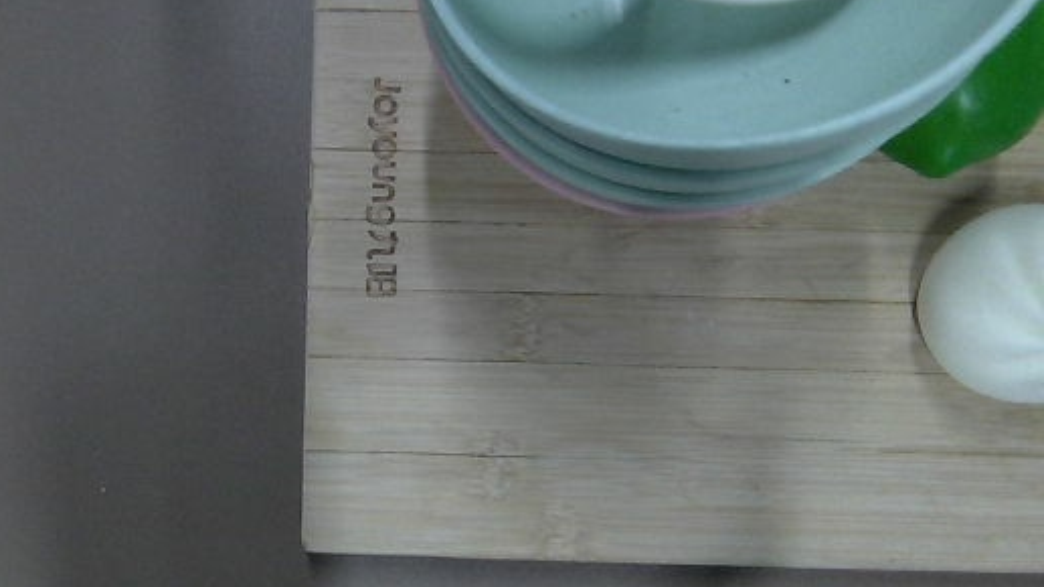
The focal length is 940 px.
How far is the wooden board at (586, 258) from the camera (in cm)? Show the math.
Real size ~ 19.7 cm
Opposite edges: (310, 251), (920, 267)
Size in the image = sqrt((920 - 310)**2 + (267 - 251)**2) = 610 px
Distance = focal length * real size / size in the image = 940 * 19.7 / 610 = 30.4 cm
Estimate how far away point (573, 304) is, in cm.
30.4
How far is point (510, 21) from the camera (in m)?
0.242
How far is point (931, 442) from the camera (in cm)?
30.1
